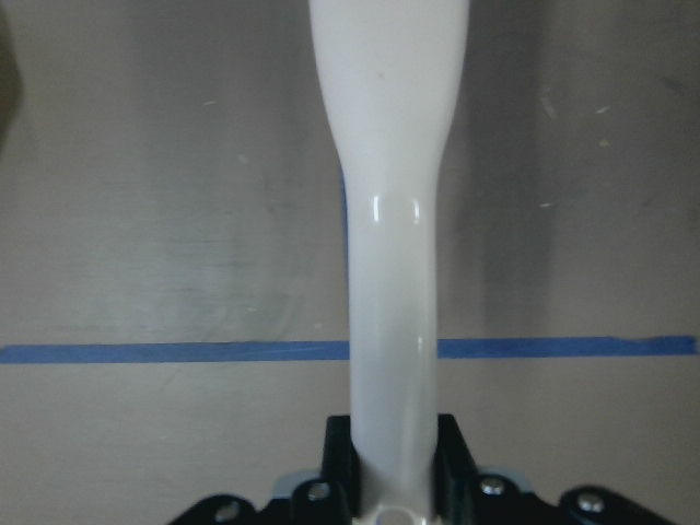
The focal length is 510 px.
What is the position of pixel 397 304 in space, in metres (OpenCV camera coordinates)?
(0.011, 0.010, 0.126)

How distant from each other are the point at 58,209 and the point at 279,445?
153 millimetres

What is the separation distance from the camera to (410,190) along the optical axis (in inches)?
4.90

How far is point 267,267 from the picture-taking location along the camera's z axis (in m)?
0.230

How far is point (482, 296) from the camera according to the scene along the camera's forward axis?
0.229 metres

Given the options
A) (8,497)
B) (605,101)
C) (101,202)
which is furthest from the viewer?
(8,497)

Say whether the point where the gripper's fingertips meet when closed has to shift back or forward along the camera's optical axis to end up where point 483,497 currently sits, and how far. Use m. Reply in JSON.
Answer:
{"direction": "back", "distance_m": 0.051}

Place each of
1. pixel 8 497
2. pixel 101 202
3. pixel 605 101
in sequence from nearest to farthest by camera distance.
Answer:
pixel 605 101, pixel 101 202, pixel 8 497

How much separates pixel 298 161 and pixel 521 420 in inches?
6.37

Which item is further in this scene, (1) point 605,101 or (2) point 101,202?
(2) point 101,202

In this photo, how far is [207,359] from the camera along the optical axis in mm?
244

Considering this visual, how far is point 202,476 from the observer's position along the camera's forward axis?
0.263 meters

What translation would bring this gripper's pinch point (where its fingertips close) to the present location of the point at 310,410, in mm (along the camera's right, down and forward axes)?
(-32, 14, 89)

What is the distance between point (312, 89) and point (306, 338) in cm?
11.1

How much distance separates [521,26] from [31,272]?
9.41 inches

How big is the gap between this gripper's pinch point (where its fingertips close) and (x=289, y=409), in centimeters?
10.0

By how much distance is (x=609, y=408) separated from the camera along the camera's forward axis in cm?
24.2

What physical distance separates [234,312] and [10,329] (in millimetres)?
111

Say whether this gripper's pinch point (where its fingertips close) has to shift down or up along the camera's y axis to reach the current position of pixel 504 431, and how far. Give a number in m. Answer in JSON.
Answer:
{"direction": "down", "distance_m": 0.024}

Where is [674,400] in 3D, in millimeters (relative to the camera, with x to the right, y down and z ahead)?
(153, 65, 239)

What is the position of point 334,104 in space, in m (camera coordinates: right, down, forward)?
(-0.004, -0.040, 0.128)

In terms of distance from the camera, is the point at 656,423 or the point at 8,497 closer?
the point at 656,423

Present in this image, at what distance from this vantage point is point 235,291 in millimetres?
234

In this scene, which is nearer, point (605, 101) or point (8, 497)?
point (605, 101)

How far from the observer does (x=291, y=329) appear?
238mm

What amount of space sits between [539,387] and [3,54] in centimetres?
27.7

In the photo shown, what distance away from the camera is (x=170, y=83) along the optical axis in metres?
0.209
